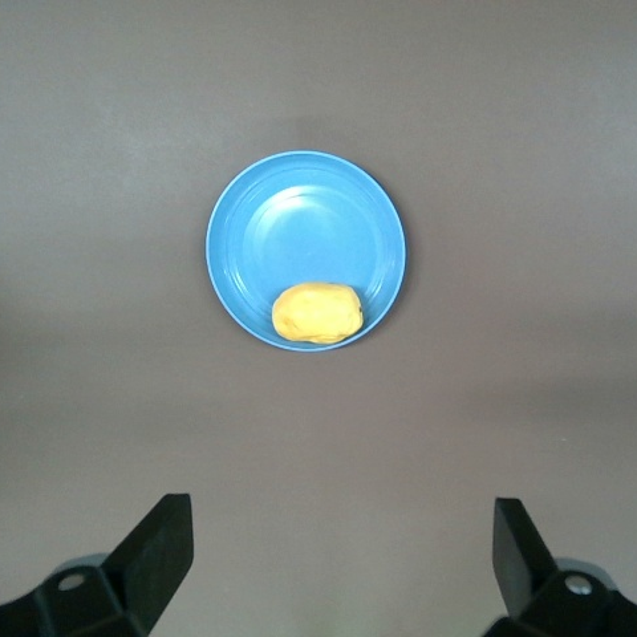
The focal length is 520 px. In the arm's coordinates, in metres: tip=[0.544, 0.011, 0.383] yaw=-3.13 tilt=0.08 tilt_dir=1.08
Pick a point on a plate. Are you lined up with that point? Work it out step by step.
Plate: at (303, 218)
Where the gripper would land: (382, 310)
Error right in the picture ≈ -0.081 m
Error up in the picture ≈ 0.094 m
Picture right, in the arm's axes = (cos(yaw), sin(yaw)) = (cos(-3.13), sin(-3.13)) = (-1.000, -0.012)
Picture up, in the arm's axes = (-sin(yaw), cos(yaw)) = (0.012, -1.000)
Move = error right × picture right + error up × picture up = -0.081 × (-1.000, -0.012) + 0.094 × (0.012, -1.000) = (0.082, -0.093) m
Target = tip + move = (0.544, 0.011) + (0.082, -0.093) = (0.626, -0.082) m
Length of the move = √(0.082² + (-0.093)²) = 0.124 m
Lined up (within 0.02 m)? 0.124 ≥ 0.02, so no
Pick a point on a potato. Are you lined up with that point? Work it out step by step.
Potato: at (315, 312)
Where the gripper would land: (382, 310)
Error right in the picture ≈ -0.065 m
Error up in the picture ≈ 0.004 m
Picture right, in the arm's axes = (cos(yaw), sin(yaw)) = (cos(-3.13), sin(-3.13)) = (-1.000, -0.012)
Picture up, in the arm's axes = (-sin(yaw), cos(yaw)) = (0.012, -1.000)
Move = error right × picture right + error up × picture up = -0.065 × (-1.000, -0.012) + 0.004 × (0.012, -1.000) = (0.065, -0.003) m
Target = tip + move = (0.544, 0.011) + (0.065, -0.003) = (0.609, 0.008) m
Length of the move = √(0.065² + (-0.003)²) = 0.065 m
Lined up (within 0.02 m)? 0.065 ≥ 0.02, so no
